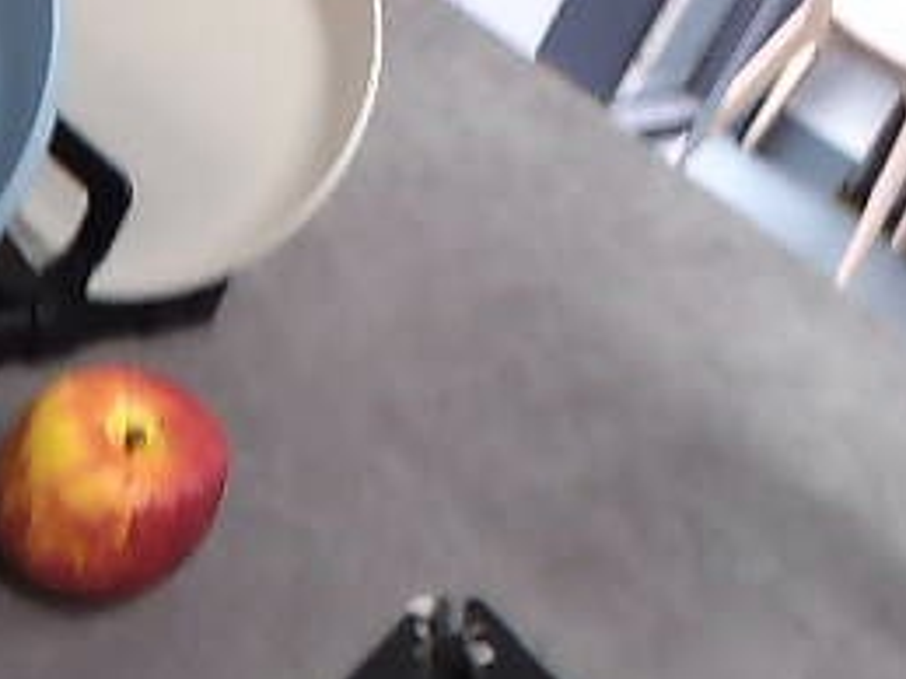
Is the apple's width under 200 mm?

yes

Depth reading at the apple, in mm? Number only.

487

